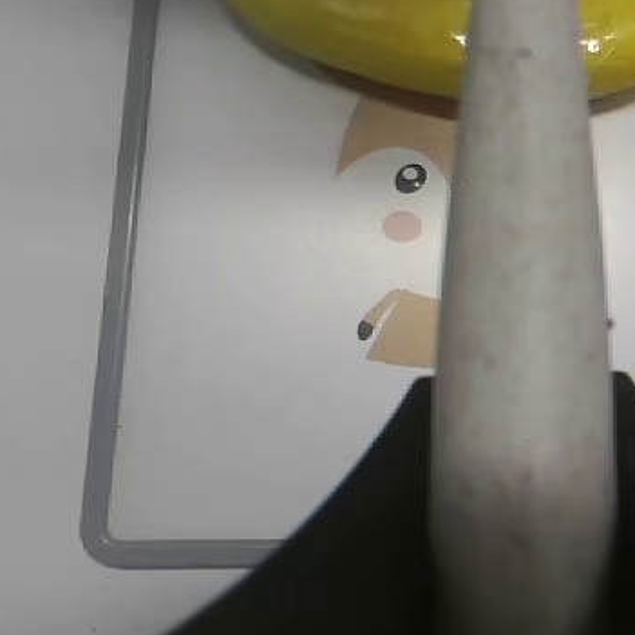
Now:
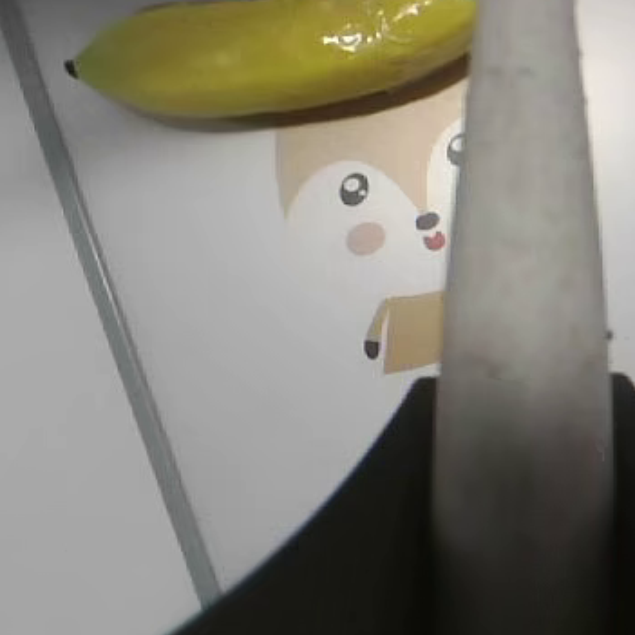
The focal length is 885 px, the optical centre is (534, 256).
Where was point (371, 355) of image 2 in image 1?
[362, 336]
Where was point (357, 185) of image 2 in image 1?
[415, 176]
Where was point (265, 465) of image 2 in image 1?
[211, 402]
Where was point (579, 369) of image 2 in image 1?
moved
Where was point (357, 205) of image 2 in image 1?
[407, 193]
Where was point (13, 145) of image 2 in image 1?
[103, 6]
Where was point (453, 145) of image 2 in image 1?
hidden
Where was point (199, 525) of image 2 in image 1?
[118, 436]
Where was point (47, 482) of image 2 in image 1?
out of view
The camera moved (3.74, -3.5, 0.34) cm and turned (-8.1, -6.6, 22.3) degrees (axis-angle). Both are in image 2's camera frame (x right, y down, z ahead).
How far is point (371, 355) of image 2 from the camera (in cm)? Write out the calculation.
In image 1: (362, 336)
Lens distortion: small
Without the rotation = (362, 336) rotated by (8.1, 6.6, -22.3) degrees = (483, 252)
Disparity in x = 483 − 371 = 112 px
Pixels from centre = 483 − 534 = -51 px
Depth = (focal length × move right − pixels from centre × move ahead) / disparity = (885 × 3.74 − (-51) × 0.34) / 112 = (3309.9 − (-17.34)) / 112 = 3327.24 / 112 = 29.7 cm
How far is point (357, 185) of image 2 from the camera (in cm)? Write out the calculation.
In image 1: (415, 176)
Lens distortion: small
Without the rotation = (415, 176) rotated by (8.1, 6.6, -22.3) degrees = (468, 84)
Disparity in x = 468 − 357 = 111 px
Pixels from centre = 468 − 534 = -66 px
Depth = (focal length × move right − pixels from centre × move ahead) / disparity = (885 × 3.74 − (-66) × 0.34) / 111 = (3309.9 − (-22.44)) / 111 = 3332.34 / 111 = 30.0 cm
